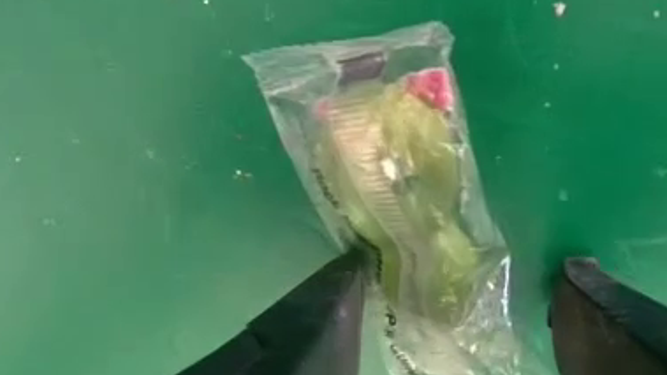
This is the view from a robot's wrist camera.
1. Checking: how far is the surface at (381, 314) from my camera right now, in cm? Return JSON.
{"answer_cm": 11.0}
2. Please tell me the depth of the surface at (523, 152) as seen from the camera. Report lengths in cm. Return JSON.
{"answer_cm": 9.5}
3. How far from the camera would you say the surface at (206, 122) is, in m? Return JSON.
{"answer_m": 0.105}
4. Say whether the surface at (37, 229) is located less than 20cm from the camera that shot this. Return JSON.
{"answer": true}
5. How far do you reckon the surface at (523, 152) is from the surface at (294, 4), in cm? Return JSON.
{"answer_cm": 4.5}
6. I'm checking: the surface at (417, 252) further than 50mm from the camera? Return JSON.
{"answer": true}
